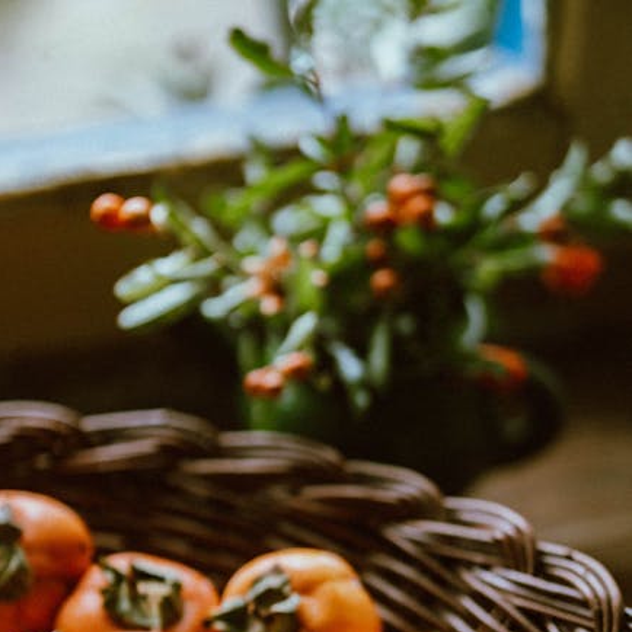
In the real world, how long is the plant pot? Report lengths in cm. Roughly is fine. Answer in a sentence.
It's about 16 centimetres long.

